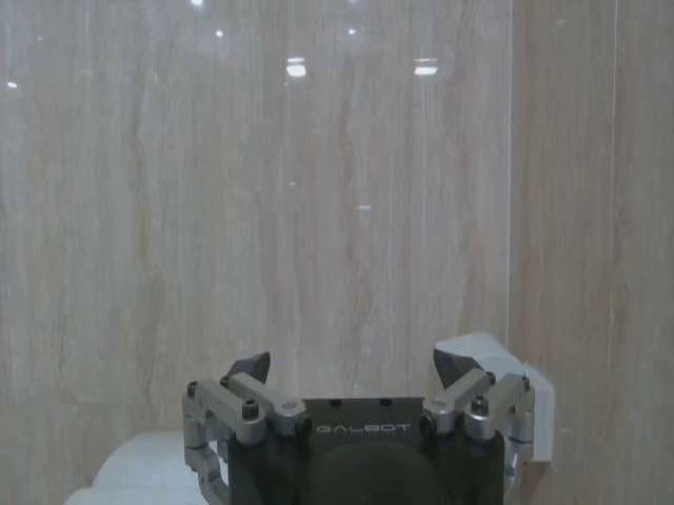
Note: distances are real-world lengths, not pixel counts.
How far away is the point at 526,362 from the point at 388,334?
0.222m

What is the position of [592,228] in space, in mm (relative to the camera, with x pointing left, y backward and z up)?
(-296, -396, 26)

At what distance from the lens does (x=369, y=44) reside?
0.600 m

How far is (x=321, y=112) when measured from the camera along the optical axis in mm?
606

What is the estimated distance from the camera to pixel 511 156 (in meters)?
0.583

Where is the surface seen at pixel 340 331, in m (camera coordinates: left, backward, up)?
(0.000, -0.608, -0.098)

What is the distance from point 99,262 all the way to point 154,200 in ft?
0.462

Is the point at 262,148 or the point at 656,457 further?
the point at 262,148

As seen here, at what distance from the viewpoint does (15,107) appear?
657 millimetres

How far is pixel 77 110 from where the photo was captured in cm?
64.5

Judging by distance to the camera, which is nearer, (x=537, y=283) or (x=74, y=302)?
(x=537, y=283)

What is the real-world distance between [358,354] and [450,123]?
0.342 meters

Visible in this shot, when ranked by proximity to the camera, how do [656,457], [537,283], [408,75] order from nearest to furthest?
[656,457] < [537,283] < [408,75]

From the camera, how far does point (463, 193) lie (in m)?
0.587

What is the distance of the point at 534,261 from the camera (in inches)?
20.46

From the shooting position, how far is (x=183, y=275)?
24.74 inches

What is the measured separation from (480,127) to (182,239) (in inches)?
21.82

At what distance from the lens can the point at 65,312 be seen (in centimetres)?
64.6

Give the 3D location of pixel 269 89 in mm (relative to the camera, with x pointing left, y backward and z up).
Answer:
(129, -614, 229)

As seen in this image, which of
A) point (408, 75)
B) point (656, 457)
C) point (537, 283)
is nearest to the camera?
point (656, 457)

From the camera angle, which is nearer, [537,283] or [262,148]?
[537,283]

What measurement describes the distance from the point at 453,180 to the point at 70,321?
0.742 metres

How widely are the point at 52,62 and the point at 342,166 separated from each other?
0.587 m
